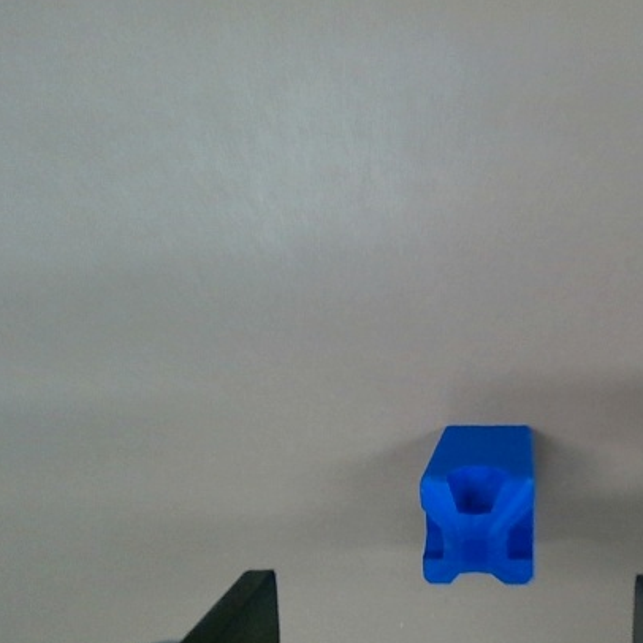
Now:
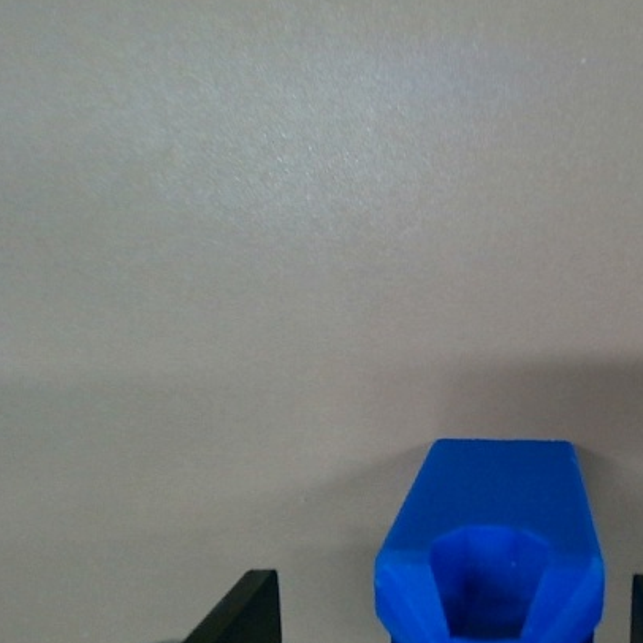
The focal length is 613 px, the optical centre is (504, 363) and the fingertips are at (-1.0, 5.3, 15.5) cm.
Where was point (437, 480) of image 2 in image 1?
[449, 451]
